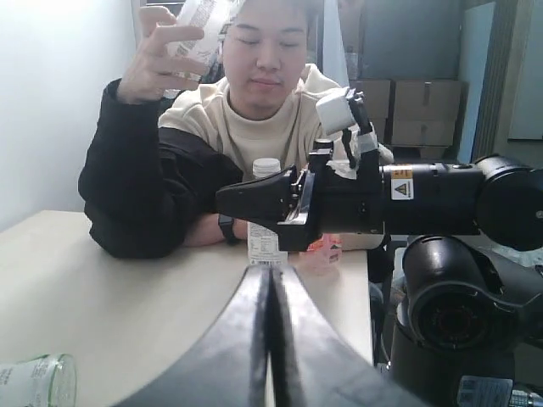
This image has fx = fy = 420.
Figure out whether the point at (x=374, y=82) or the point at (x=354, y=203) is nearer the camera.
the point at (x=354, y=203)

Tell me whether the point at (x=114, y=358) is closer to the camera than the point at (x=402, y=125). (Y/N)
Y

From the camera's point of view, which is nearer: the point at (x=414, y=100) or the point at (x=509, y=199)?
the point at (x=509, y=199)

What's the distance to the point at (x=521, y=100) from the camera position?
roughly 290cm

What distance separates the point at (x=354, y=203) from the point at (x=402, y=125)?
roughly 287cm

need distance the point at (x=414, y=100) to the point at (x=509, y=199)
roughly 287cm

